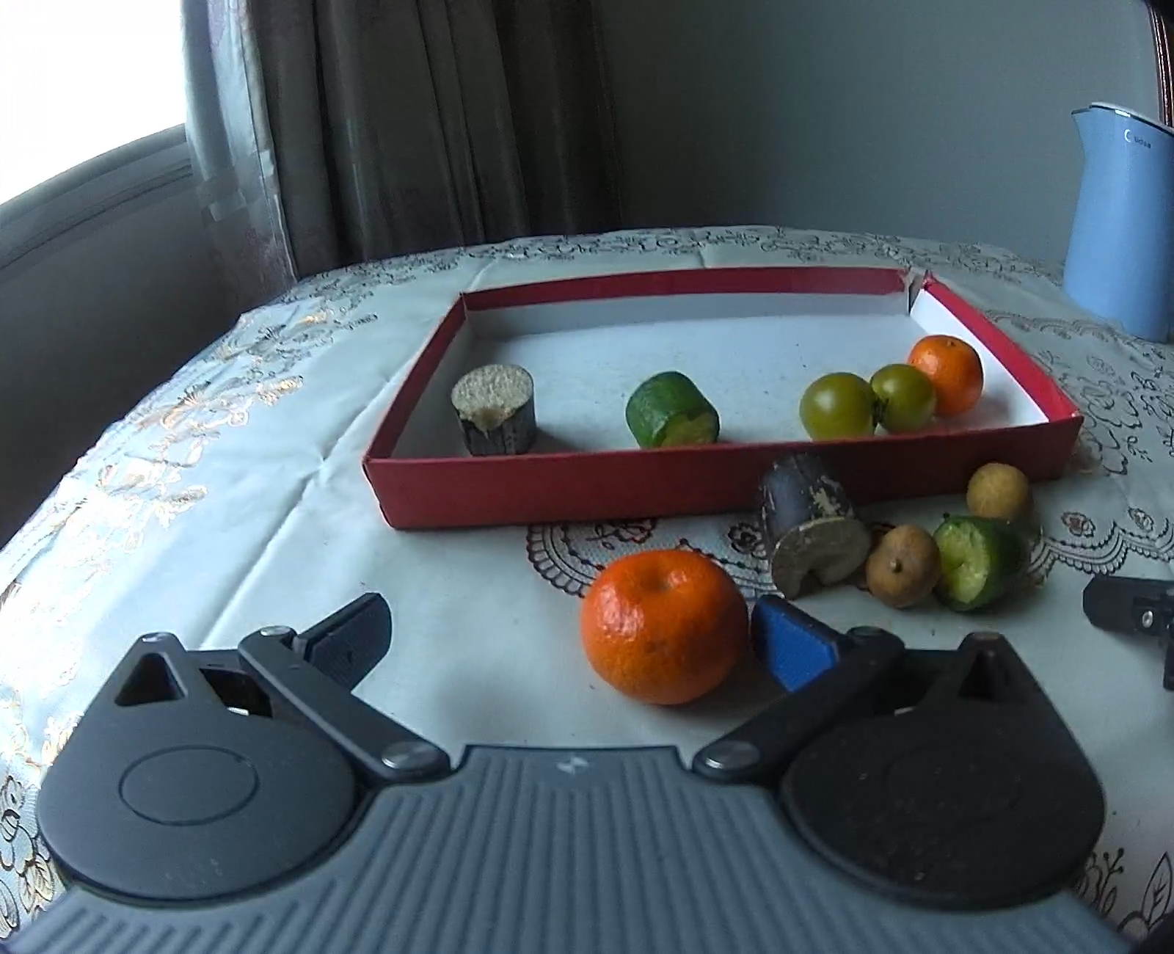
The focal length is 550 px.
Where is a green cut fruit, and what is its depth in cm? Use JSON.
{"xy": [672, 410], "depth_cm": 20.2}
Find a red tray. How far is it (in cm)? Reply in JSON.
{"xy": [734, 478], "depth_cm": 18.2}
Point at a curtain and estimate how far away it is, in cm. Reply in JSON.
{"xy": [412, 132], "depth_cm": 69.2}
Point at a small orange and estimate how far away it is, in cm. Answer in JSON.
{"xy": [946, 372], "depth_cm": 21.4}
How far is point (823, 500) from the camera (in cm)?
15.4
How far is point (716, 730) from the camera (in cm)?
13.2
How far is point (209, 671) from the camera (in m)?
0.08
